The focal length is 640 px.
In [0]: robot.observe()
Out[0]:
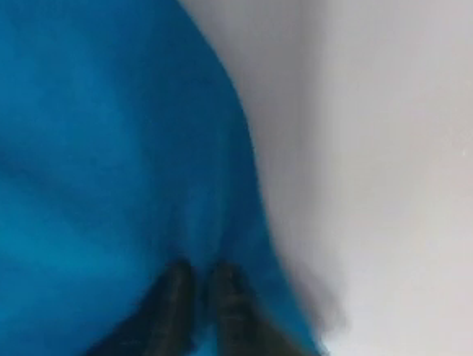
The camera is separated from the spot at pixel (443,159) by 13.7 centimetres.
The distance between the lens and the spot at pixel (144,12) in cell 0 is 12.4 centimetres.
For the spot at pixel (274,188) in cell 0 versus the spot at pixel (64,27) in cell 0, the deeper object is the spot at pixel (274,188) in cell 0.
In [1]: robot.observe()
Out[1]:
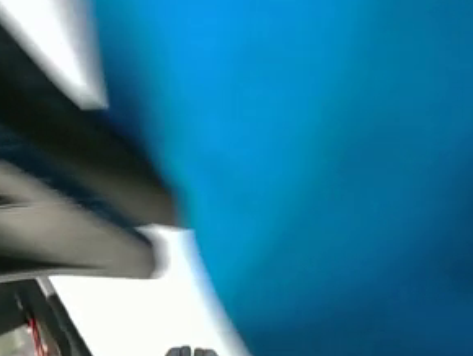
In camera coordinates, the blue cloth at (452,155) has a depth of 10.0 centimetres.
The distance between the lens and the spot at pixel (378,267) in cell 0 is 15.1 centimetres.
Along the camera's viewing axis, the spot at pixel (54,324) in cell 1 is 50.0 centimetres out.
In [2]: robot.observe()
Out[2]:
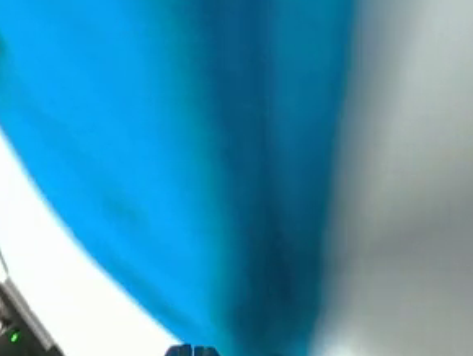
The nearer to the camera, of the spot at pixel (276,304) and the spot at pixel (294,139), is the spot at pixel (294,139).
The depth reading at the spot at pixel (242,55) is 12.2 centimetres.
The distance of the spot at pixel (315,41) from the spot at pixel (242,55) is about 1.4 centimetres.
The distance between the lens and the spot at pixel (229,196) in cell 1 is 15.6 centimetres.
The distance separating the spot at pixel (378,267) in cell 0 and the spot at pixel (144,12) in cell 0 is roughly 7.8 centimetres.
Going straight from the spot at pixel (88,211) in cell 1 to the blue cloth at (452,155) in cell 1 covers 9.4 centimetres.
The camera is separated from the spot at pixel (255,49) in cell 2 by 12.0 centimetres.
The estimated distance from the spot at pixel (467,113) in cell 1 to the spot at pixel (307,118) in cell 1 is 3.7 centimetres.
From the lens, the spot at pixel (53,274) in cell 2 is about 44.5 centimetres away.
